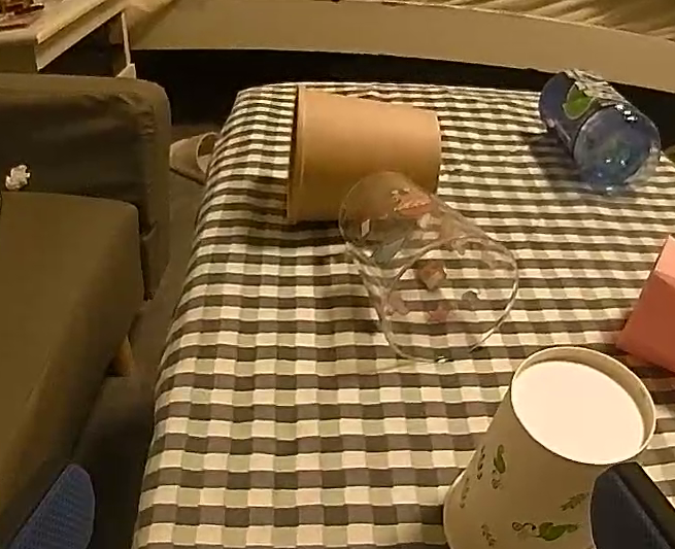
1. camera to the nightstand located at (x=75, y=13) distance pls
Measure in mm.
1042
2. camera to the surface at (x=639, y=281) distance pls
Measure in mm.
379
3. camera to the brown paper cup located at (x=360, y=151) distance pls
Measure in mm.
365
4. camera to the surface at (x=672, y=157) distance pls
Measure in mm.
1604
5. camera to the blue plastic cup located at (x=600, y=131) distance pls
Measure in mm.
443
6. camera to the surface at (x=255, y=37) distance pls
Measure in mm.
1447
